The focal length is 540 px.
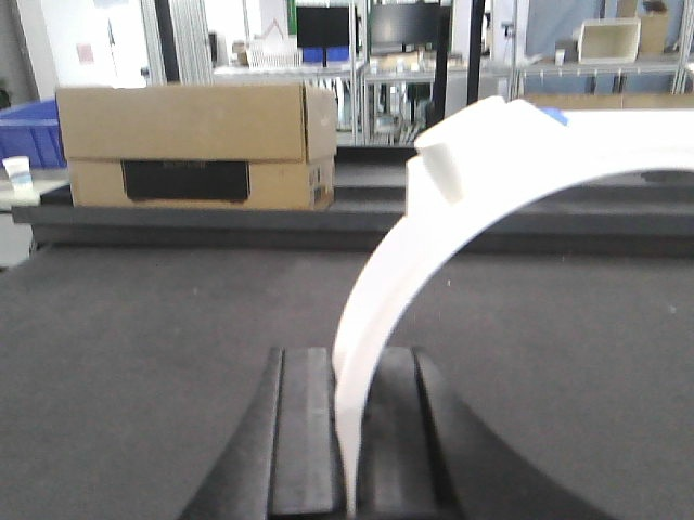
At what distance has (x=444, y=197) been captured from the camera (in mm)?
98

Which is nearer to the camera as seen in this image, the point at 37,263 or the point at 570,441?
the point at 570,441

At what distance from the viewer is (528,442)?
1.693ft

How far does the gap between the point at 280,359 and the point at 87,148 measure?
100.2 cm

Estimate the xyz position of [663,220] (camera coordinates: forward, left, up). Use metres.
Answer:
(0.845, -0.495, 0.036)

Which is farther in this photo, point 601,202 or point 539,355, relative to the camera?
point 601,202

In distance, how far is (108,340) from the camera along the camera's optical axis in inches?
28.19

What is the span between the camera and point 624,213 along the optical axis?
847mm

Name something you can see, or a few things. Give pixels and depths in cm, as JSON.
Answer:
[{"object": "white PVC pipe", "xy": [434, 228], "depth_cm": 9.3}]

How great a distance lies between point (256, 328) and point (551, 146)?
2.172 ft

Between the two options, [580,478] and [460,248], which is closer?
[580,478]

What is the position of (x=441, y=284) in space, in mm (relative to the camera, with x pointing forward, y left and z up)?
(817, -147, -62)

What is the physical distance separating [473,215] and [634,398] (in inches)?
22.71

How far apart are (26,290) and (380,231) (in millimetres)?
578

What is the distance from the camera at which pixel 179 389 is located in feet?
2.018

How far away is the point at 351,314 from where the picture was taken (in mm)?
97

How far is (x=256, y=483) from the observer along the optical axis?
74 mm

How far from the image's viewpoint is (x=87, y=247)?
40.32 inches
